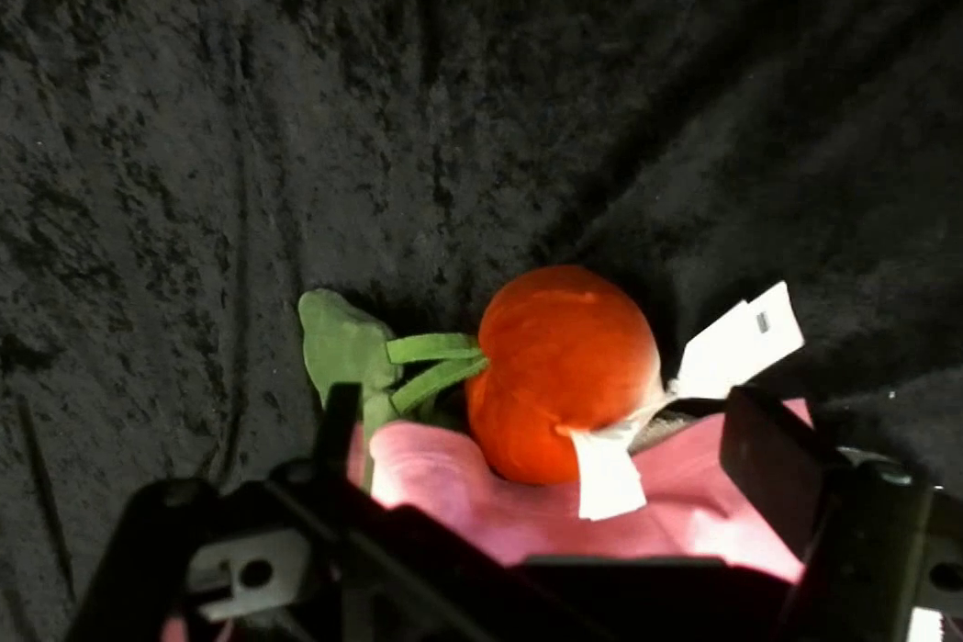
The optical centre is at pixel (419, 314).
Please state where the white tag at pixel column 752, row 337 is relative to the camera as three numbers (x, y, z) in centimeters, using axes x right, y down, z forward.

[12.8, 0.8, 25.9]

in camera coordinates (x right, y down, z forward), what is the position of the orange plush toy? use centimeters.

[4.9, 2.0, 22.0]

